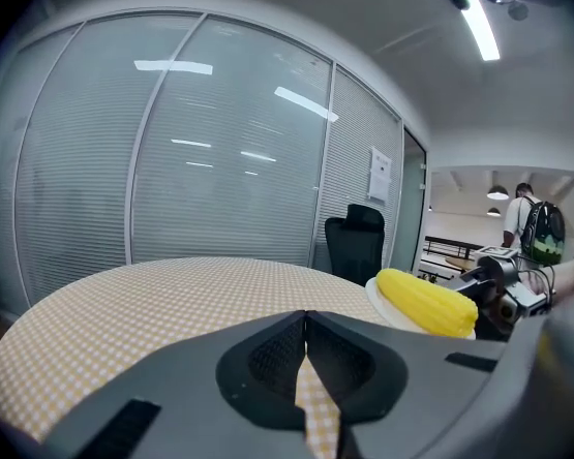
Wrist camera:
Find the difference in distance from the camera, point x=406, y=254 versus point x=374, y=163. 26.3 inches
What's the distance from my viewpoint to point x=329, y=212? 43.4 inches
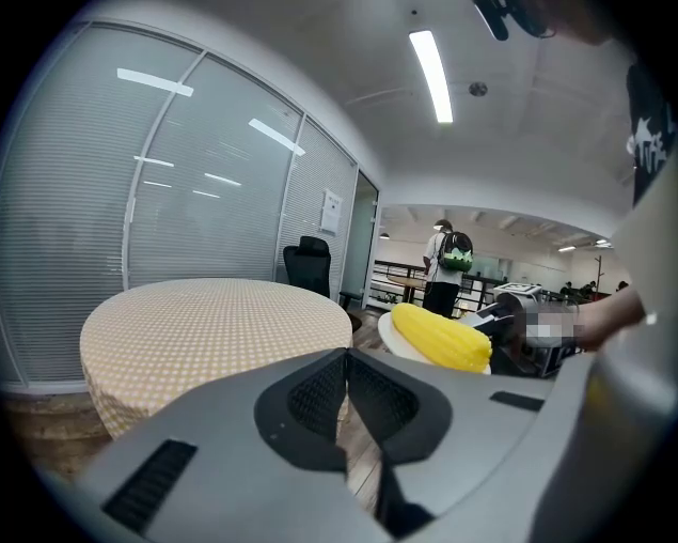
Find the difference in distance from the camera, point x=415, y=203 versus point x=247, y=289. 70.7 inches
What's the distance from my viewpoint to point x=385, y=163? 110.7 inches
